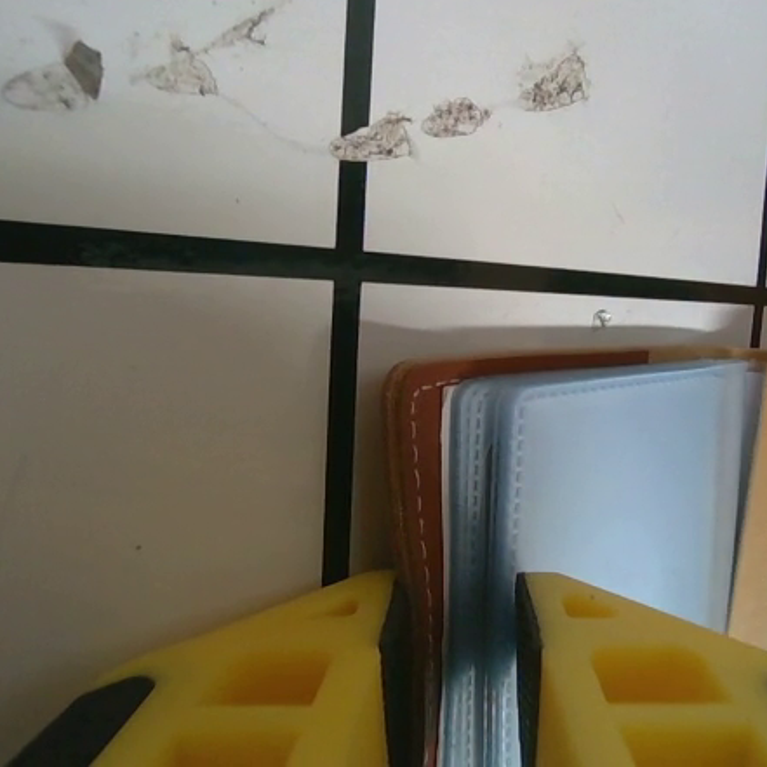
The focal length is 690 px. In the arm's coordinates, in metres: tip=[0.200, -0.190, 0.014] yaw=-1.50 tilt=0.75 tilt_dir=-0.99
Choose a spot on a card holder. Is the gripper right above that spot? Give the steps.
Card holder: at (595, 506)
Going straight down, the gripper lands at: (462, 604)
Error right in the picture: about 0.024 m
Error up in the picture: about 0.009 m
Picture right, in the arm's axes = (cos(yaw), sin(yaw)) = (cos(-1.50), sin(-1.50)) = (0.071, -0.997)
Picture up, in the arm's axes = (-sin(yaw), cos(yaw)) = (0.997, 0.071)
Move = error right * picture right + error up * picture up = 0.024 * (0.071, -0.997) + 0.009 * (0.997, 0.071) = (0.011, -0.023) m
Goal = tip + move = (0.200, -0.190) + (0.011, -0.023) = (0.211, -0.213) m
Length of the move = sqrt(0.011^2 + (-0.023)^2) = 0.025 m
Lined up (within 0.02 m)? 0.025 >= 0.02, so no
